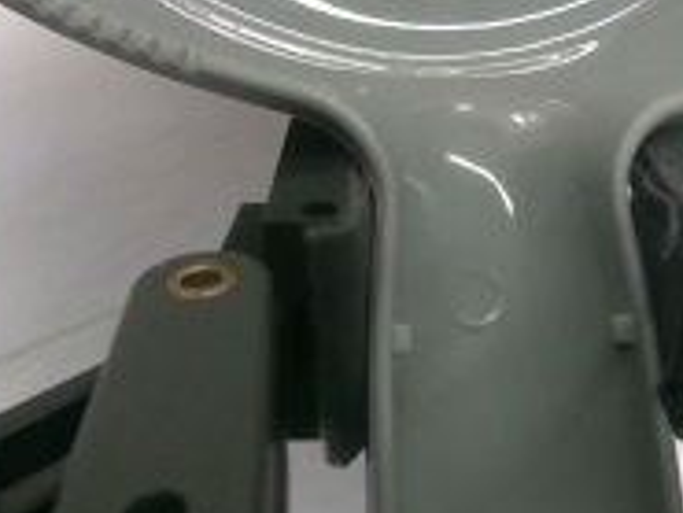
[request] Work out how far pixel 249,160 is from pixel 27,256.
Options: 8.7 in | 3.3 in | 2.0 in | 5.4 in
[reply] 2.0 in
[request] Which is the more faraway one, pixel 27,256 or pixel 430,466?
Options: pixel 27,256 | pixel 430,466
[reply] pixel 27,256
[request] Estimate depth: pixel 127,35.
Options: 5.9 in | 15.0 in | 3.7 in | 9.4 in
[reply] 3.7 in
[request] Say the depth of pixel 249,160.
Options: 7.5 in | 4.6 in
[reply] 7.5 in
[request] What's the distance to pixel 677,260 from the camera position?
Options: 1.5 in | 3.4 in | 0.7 in
[reply] 3.4 in
